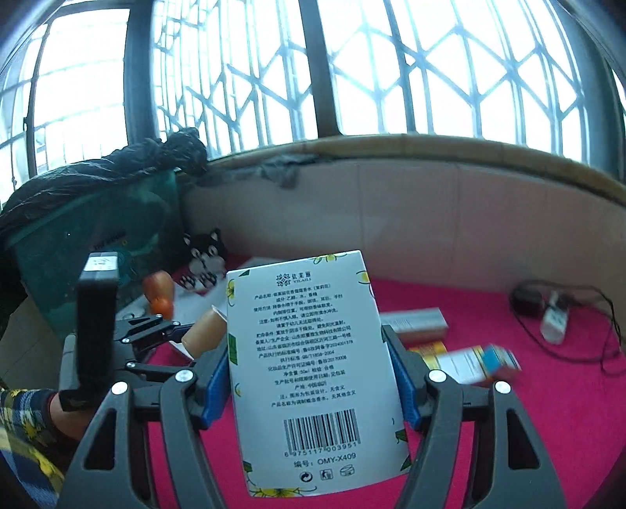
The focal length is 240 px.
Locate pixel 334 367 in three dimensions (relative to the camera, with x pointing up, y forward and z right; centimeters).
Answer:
(-3.9, 8.6, 0.9)

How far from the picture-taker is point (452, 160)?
1.214ft

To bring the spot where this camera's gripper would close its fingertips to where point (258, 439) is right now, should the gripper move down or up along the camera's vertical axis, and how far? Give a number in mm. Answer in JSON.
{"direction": "down", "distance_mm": 30}

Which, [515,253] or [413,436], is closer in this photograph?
[413,436]

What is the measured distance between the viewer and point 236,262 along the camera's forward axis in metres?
0.65

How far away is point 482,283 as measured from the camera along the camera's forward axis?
1.326 feet

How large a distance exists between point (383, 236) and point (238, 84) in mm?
725

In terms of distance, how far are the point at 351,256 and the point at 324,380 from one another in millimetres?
56

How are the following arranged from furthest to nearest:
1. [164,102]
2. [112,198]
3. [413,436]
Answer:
[164,102] → [112,198] → [413,436]

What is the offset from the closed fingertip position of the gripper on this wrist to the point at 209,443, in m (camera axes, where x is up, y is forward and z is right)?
(-0.192, 0.093, -0.129)

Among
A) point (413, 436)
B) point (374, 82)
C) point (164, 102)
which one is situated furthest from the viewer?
point (164, 102)

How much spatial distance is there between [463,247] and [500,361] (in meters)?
0.25

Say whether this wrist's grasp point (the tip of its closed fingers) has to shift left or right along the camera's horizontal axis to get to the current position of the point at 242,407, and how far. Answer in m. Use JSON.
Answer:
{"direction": "left", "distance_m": 0.028}

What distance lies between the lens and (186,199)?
2.276 feet

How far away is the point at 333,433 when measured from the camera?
0.236ft

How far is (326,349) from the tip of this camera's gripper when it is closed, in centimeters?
4.0

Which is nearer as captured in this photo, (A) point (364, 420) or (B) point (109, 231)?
(A) point (364, 420)

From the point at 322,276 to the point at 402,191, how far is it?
0.37m

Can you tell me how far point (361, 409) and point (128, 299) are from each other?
688 mm

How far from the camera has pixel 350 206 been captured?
0.47 m

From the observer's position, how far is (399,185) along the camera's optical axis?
1.338 ft

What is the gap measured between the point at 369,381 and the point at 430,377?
24 mm

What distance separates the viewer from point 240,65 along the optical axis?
608 mm

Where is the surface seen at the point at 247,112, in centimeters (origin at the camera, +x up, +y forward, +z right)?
(52.0, 69.1, -22.0)

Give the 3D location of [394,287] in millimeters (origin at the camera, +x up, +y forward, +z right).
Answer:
(-48, 478, 174)

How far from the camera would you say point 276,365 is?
0.09 metres

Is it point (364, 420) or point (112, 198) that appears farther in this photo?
point (112, 198)
